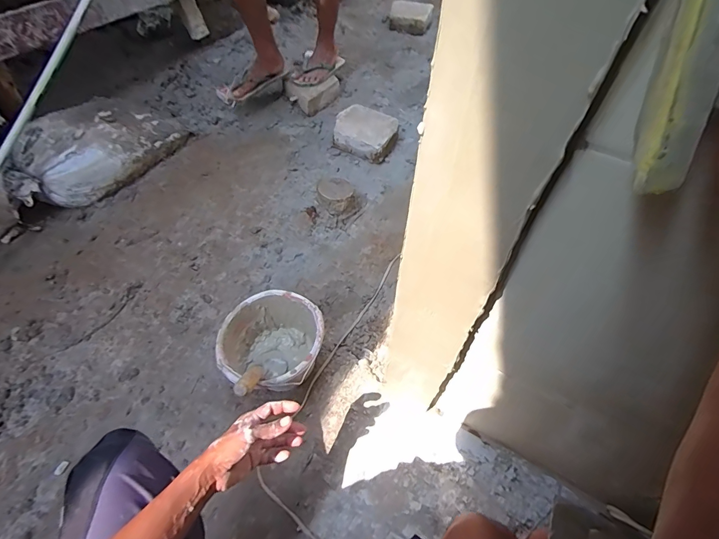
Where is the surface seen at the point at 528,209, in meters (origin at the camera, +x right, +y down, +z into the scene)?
(0.146, -0.052, 0.328)

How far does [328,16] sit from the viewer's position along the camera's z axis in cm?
146.9

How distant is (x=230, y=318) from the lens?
2.984 feet

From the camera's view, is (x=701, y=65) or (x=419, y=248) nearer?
(x=701, y=65)

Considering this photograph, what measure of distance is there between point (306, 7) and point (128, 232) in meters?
1.510

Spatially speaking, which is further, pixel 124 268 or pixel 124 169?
pixel 124 169

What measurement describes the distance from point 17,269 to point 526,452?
4.748 feet

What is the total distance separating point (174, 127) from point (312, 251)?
2.369ft

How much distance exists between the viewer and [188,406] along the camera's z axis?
929 mm

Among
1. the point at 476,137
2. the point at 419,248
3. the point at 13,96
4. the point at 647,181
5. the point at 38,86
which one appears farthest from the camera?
the point at 13,96

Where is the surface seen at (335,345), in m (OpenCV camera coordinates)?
(-0.062, 0.203, 1.012)

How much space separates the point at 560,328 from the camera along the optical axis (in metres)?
0.466

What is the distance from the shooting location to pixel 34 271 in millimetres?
1149

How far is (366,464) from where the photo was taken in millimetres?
789

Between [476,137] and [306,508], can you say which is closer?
[476,137]

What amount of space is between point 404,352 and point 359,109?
1.115 m

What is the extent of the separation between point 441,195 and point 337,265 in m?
0.815

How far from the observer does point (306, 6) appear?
201.0cm

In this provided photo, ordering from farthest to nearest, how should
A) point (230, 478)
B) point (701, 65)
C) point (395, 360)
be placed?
1. point (395, 360)
2. point (230, 478)
3. point (701, 65)

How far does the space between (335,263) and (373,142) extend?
509 mm

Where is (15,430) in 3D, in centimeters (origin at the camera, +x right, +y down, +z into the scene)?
(-79.8, 37.5, 89.7)

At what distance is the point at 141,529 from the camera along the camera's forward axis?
1.456ft

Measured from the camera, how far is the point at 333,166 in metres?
1.428
